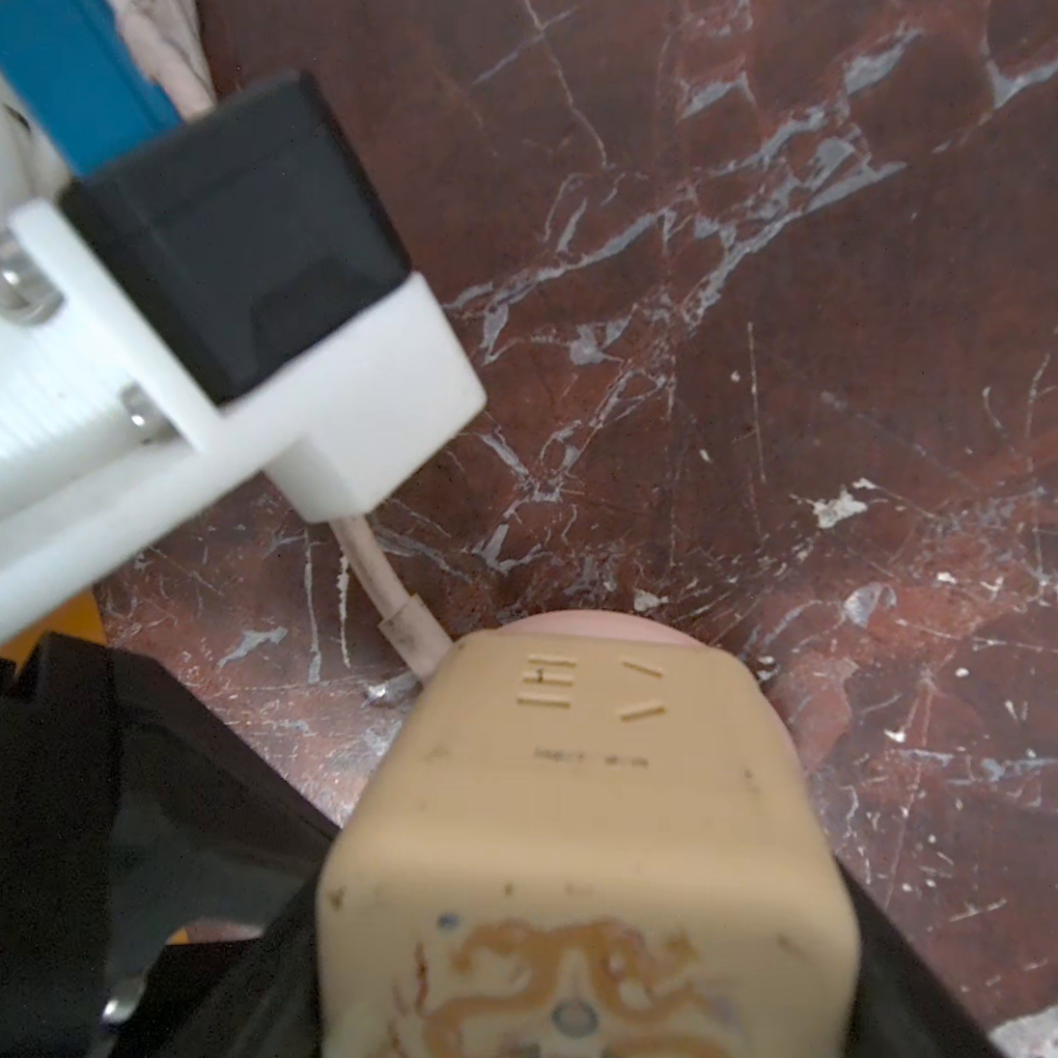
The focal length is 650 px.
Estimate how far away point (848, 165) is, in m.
0.147
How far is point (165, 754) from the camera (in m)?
0.094
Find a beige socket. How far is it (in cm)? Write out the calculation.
Location: (582, 907)
Endpoints: (330, 855), (831, 855)
Span in pixels = 831 − 330 = 501 px
Real span ≈ 5.4 cm
Distance from the camera = focal length × real span ÷ span in pixels = 650 × 5.4 ÷ 501 = 7.0 cm
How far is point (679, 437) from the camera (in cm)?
15.8
